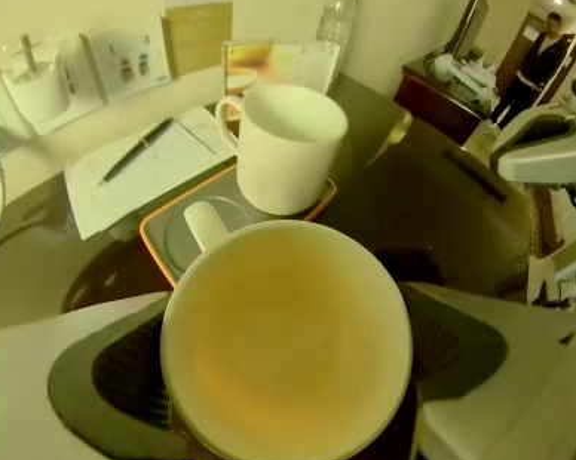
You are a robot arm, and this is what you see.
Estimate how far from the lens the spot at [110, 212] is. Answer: 19.4 centimeters from the camera.
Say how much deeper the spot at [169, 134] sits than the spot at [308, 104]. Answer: About 7.5 centimeters further away.
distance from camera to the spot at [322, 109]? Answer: It's about 17.0 centimeters away.
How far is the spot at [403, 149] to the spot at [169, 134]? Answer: Roughly 35.7 centimeters in a straight line.
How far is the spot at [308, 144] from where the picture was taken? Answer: The camera is 13.5 centimeters from the spot at [308, 144].
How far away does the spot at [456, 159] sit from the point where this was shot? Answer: Somewhere near 34.6 centimeters.
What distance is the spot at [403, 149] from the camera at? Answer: Around 32.9 centimeters.
